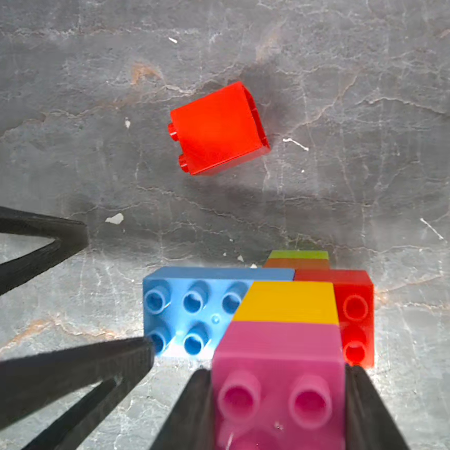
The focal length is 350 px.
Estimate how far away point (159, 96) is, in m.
0.20
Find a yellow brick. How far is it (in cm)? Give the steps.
Pixel: (278, 301)
Edge pixels: (243, 300), (335, 303)
Apparent size = √((335 − 243)² + (303 − 300)²) = 92 px
Real size ≈ 3.0 cm
Depth = focal length × real size / apparent size = 350 × 3.0 / 92 = 11.4 cm
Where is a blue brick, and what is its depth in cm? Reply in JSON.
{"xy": [192, 297], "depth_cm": 14.4}
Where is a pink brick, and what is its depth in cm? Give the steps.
Pixel: (278, 366)
Edge pixels: (216, 410), (344, 410)
Apparent size = 344 − 216 = 128 px
Real size ≈ 2.9 cm
Depth = focal length × real size / apparent size = 350 × 2.9 / 128 = 7.9 cm
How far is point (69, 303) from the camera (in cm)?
21.5
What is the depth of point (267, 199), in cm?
19.8
